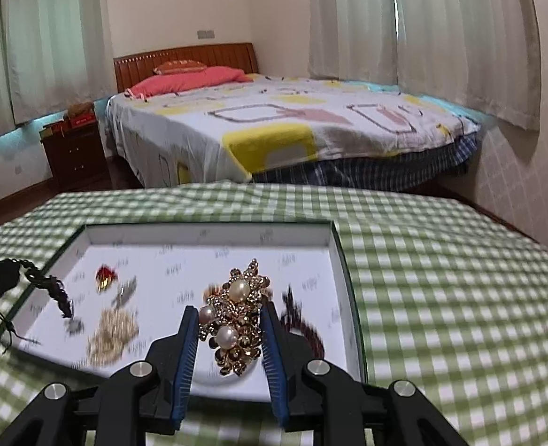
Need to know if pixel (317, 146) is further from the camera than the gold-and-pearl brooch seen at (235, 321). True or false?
True.

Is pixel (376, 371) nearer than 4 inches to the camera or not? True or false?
False.

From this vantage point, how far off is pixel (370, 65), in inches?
Somewhere near 62 inches.

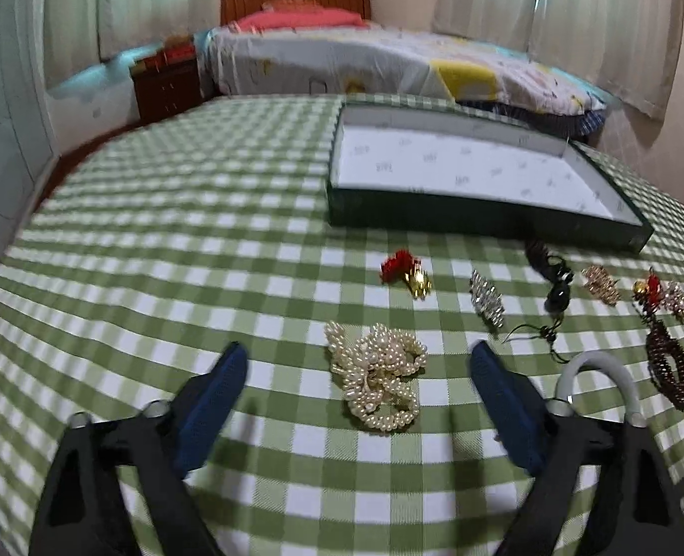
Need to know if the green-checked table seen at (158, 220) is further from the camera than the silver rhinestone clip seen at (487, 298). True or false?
True.

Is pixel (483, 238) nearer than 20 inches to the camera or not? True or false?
True.

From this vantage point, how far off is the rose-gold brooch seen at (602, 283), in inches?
Somewhere near 7 inches.

